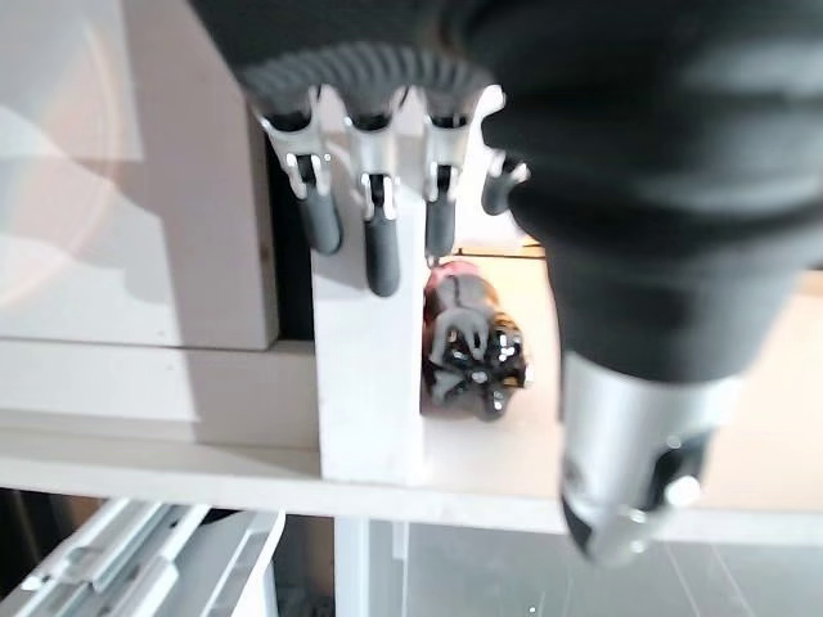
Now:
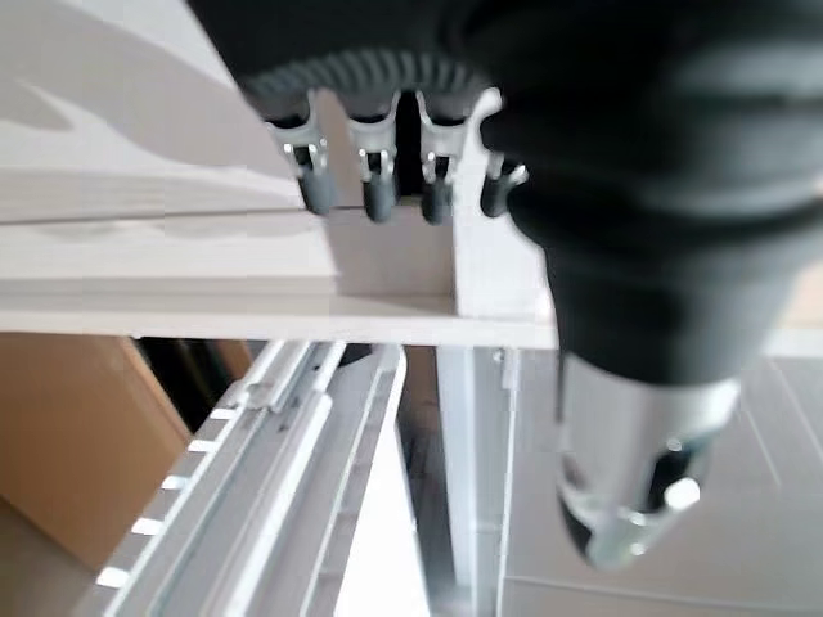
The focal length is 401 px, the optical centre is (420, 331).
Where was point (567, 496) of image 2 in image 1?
on the gripper
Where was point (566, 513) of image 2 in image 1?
on the gripper
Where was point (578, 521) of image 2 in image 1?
on the gripper
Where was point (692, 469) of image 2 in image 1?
on the gripper
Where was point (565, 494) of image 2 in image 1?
on the gripper
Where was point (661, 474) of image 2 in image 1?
on the gripper
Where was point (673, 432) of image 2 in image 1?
on the gripper
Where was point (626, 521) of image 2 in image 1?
on the gripper
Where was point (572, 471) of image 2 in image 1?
on the gripper
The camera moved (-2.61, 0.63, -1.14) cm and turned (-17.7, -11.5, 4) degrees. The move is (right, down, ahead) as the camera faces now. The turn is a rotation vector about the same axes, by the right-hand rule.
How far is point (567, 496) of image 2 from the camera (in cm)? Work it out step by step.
In image 1: it moves with the camera, so can't triangulate
Depth by eye ≈ 8.4 cm
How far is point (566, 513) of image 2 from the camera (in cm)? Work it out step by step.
In image 1: it moves with the camera, so can't triangulate
Depth by eye ≈ 8.8 cm
